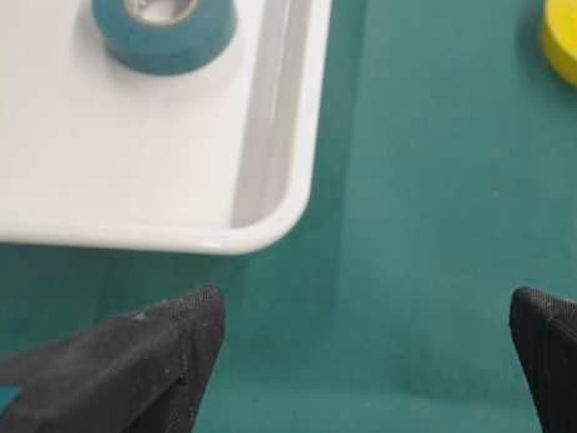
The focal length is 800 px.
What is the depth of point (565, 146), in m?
0.387
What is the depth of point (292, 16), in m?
0.404
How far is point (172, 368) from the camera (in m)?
0.132
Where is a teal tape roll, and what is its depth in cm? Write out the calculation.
Position in the image: (164, 26)
Endpoints: (98, 26), (235, 26)
Size in the image = 235 − 98 = 137 px
Real size ≈ 6.7 cm
Distance = focal length × real size / size in the image = 800 × 6.7 / 137 = 39.1 cm
